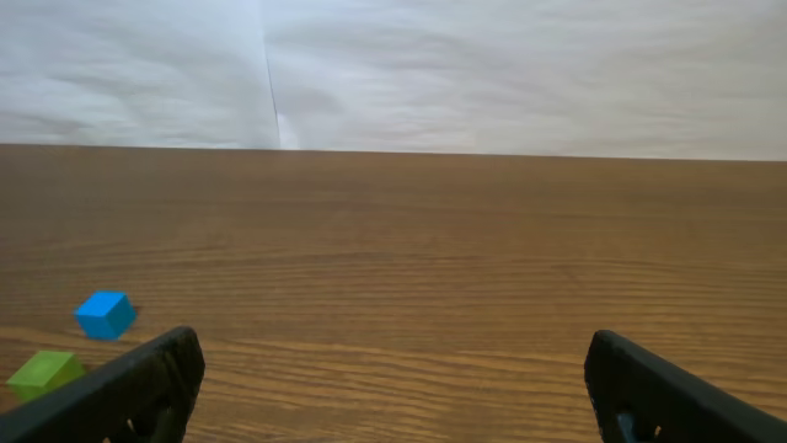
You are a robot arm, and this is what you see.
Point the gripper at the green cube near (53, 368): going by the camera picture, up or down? down
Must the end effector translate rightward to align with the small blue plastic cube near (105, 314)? nope
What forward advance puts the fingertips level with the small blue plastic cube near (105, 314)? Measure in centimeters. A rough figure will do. 16cm
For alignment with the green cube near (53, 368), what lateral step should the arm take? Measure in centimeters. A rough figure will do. left 23cm
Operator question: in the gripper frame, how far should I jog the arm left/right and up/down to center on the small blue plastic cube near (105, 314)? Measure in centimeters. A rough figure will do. left 23cm / down 13cm
